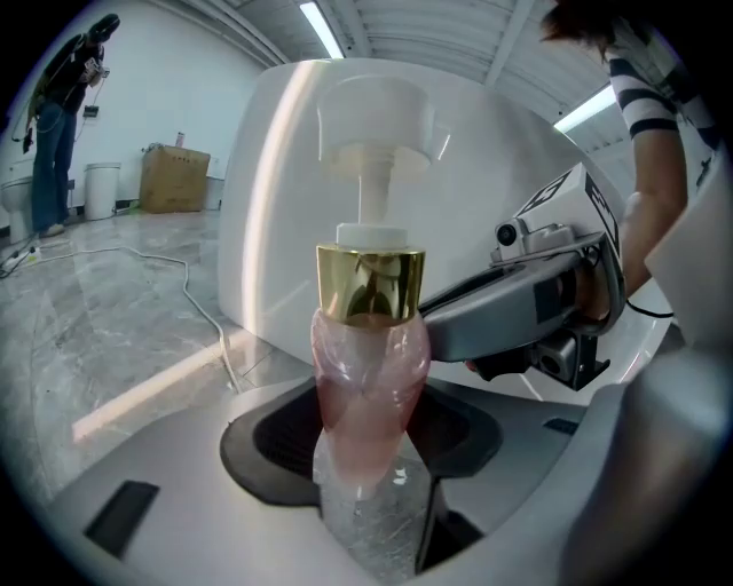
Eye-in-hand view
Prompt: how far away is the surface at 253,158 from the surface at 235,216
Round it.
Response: roughly 11 centimetres

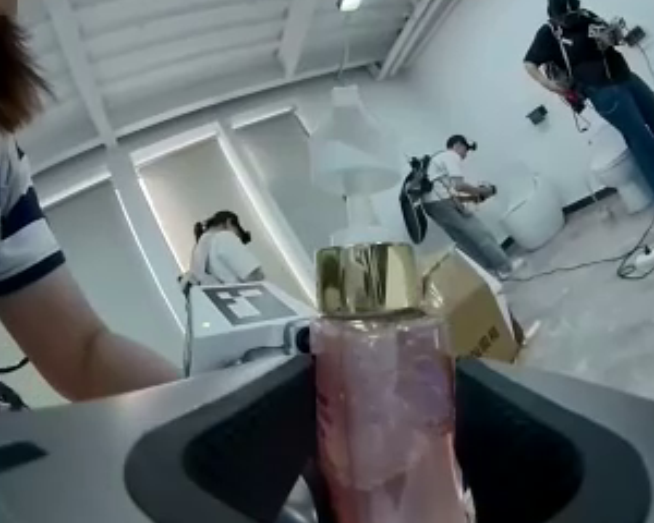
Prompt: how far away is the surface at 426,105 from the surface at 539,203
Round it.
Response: roughly 183 centimetres

